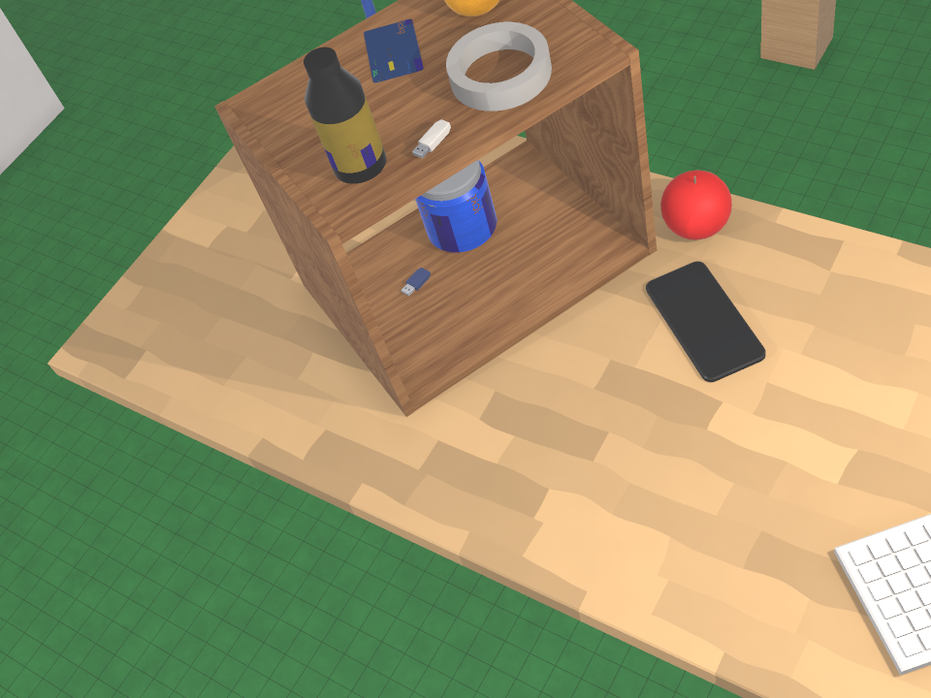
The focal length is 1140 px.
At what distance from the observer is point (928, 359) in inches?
47.68

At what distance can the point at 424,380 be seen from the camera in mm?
1309

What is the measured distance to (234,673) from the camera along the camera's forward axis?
2.118m

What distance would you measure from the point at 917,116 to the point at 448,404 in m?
1.752

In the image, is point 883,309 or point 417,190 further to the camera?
point 883,309

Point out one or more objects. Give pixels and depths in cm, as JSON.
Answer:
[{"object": "jar", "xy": [459, 210], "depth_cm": 134.4}, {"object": "bottle", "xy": [342, 118], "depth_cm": 102.4}]

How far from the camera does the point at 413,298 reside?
1.383 metres

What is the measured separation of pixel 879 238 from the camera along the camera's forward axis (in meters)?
1.313

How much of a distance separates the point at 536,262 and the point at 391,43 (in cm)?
32.6

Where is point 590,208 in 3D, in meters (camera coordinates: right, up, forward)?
(0.155, 0.174, 1.410)

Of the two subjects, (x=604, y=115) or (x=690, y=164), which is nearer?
(x=604, y=115)

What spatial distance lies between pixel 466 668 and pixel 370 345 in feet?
3.323

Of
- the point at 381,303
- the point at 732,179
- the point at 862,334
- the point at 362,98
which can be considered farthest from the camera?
the point at 732,179

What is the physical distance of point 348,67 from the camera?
119.2 centimetres

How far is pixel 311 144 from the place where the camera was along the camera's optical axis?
113.4 cm

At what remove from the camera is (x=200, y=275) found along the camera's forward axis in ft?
4.890

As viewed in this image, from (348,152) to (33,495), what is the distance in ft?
5.537

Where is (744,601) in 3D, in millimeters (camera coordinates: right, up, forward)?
(270, -244, 1098)
